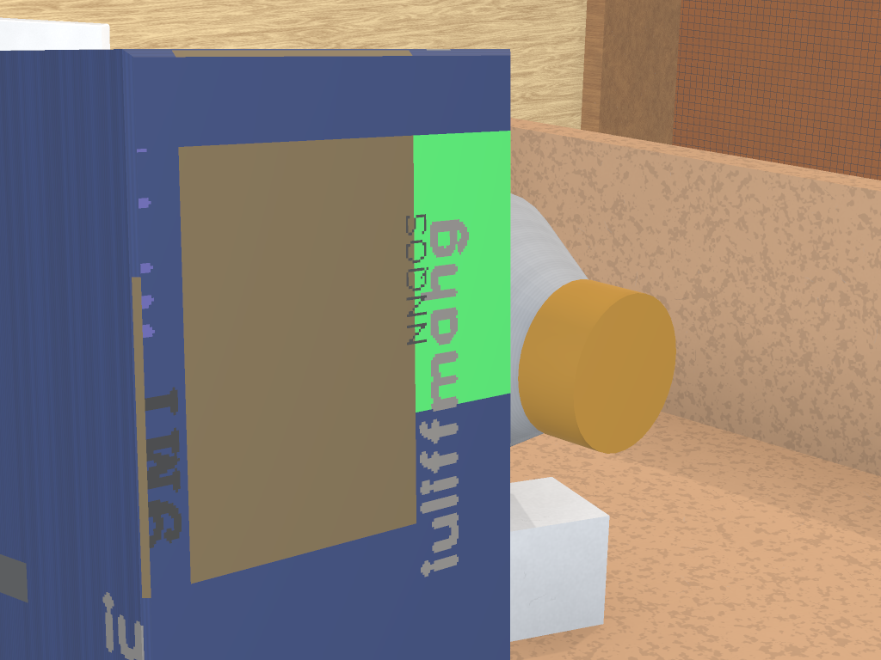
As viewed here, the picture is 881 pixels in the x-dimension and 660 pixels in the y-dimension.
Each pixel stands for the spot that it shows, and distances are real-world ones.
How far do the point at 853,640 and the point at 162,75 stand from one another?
22.4 centimetres

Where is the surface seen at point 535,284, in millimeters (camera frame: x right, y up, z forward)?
(17, 8, 322)

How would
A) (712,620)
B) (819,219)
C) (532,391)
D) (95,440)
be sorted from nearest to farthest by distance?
1. (95,440)
2. (532,391)
3. (712,620)
4. (819,219)

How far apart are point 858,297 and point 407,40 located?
3355 millimetres

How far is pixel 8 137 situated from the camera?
191mm

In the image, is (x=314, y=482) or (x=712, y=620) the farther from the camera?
(x=712, y=620)

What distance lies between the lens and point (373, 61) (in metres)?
0.198

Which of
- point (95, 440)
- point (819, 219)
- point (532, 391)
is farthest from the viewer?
point (819, 219)

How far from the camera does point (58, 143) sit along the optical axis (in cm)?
18.4

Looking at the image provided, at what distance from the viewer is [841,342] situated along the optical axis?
0.444 metres

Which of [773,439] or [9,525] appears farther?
[773,439]

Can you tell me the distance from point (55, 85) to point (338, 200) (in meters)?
0.033

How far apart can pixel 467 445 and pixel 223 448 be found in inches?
1.51

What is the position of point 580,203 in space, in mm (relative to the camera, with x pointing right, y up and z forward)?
(39, 36, 495)

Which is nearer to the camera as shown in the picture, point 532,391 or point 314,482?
point 314,482

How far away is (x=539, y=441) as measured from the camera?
1.514 feet

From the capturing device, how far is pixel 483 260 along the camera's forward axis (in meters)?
0.214

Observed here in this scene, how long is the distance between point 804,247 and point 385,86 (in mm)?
266

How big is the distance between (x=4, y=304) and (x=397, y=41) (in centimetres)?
356.9

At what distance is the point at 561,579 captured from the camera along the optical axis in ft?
1.141

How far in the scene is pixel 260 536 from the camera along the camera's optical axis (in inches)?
7.60

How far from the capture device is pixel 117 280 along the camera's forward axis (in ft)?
0.589

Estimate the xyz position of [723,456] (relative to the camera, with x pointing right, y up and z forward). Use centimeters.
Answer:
(7.3, -3.3, 45.4)
